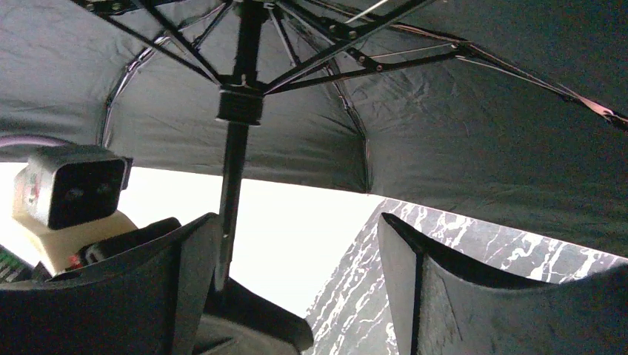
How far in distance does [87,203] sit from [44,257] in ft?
0.12

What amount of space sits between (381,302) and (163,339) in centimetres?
56.1

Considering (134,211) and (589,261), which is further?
(134,211)

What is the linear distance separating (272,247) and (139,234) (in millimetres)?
595

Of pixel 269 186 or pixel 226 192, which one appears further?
pixel 269 186

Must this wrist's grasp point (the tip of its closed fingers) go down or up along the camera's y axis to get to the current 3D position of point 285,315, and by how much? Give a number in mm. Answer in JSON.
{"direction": "down", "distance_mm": 55}

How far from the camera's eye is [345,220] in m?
0.84

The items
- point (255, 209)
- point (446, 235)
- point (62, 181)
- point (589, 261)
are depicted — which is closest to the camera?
point (62, 181)

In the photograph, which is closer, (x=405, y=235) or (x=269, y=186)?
(x=405, y=235)

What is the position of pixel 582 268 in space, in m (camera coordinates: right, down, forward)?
(0.330, 0.108, 0.391)

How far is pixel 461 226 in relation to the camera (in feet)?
1.88

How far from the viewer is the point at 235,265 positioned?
740 millimetres

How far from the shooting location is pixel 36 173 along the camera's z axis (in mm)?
167

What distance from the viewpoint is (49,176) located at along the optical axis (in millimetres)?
165

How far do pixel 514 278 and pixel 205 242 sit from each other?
0.345 feet

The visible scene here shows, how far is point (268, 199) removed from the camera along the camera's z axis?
761 mm

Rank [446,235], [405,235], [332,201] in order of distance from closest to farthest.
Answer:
[405,235] < [446,235] < [332,201]

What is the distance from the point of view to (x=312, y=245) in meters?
0.81

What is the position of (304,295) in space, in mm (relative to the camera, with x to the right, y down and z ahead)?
(-24, 284, 794)

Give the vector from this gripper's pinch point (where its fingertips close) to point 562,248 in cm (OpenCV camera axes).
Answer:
(33.8, 7.2, 27.3)

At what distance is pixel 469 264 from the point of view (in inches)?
3.29

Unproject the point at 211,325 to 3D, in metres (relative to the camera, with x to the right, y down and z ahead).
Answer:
(-0.053, 0.074, 0.164)

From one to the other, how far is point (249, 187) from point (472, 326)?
27.77 inches

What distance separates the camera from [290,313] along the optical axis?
0.577 feet

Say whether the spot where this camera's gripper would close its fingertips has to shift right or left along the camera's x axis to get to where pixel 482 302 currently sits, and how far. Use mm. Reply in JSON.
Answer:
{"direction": "right", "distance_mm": 39}

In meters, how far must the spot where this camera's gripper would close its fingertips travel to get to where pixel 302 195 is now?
0.64

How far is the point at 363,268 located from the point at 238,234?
0.29 meters
